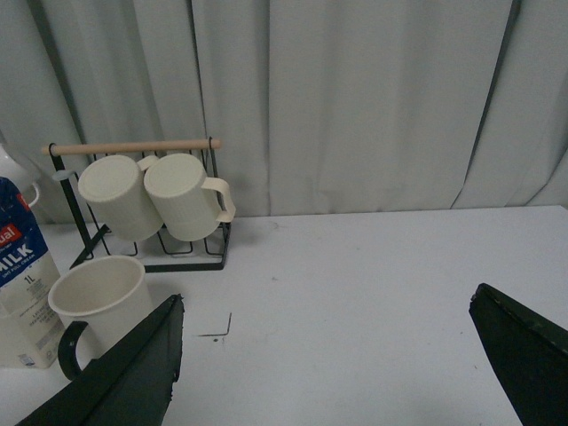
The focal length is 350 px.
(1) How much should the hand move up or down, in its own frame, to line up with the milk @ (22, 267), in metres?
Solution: Move the gripper 0.145 m down.
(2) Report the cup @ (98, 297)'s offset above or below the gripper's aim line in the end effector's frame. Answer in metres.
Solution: Go 0.221 m down.
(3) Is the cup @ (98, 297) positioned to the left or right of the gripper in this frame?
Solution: It's left for the cup @ (98, 297).
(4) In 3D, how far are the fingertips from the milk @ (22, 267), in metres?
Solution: Around 0.359 m, I'd say.
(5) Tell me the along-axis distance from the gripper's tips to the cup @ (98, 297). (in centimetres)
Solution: About 23.6 cm.
